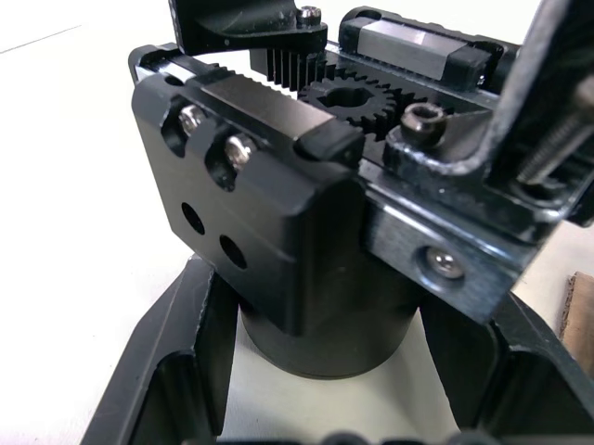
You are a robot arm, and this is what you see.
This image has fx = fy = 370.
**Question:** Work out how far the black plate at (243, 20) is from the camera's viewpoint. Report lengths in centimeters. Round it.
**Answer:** The black plate at (243, 20) lies at roughly 7 centimeters from the camera.

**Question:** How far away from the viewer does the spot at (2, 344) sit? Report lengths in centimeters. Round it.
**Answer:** Relative to the camera, the spot at (2, 344) sits at a depth of 9 centimeters.

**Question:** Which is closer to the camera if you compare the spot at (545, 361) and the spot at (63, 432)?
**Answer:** The nearer to the camera, of the spot at (545, 361) and the spot at (63, 432), is the spot at (545, 361).

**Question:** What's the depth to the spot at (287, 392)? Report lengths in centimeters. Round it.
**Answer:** The spot at (287, 392) is at a depth of 9 centimeters.

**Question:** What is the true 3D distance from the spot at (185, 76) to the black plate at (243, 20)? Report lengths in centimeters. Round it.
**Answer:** A straight line from the spot at (185, 76) to the black plate at (243, 20) would be 2 centimeters long.

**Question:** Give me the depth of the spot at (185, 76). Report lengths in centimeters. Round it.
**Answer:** The estimated depth of the spot at (185, 76) from the camera is 6 centimeters.

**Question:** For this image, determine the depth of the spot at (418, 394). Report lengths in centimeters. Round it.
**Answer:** In camera coordinates, the spot at (418, 394) has a depth of 9 centimeters.

